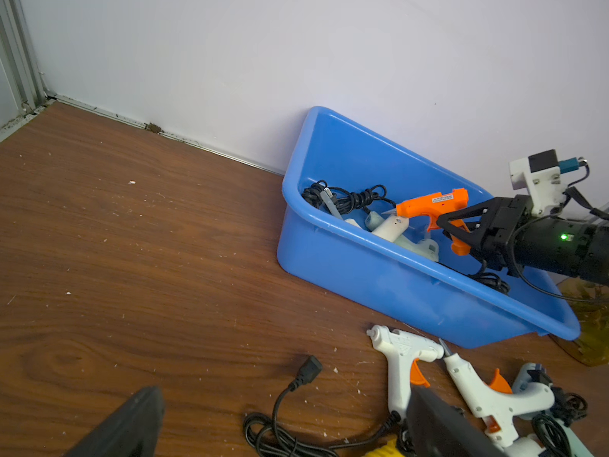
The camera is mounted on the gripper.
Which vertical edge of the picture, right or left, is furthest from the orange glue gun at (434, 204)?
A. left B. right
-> A
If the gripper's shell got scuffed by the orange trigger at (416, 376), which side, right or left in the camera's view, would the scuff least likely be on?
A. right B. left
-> B
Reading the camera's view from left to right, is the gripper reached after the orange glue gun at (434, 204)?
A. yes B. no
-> B
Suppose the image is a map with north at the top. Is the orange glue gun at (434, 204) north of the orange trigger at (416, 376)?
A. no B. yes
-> B
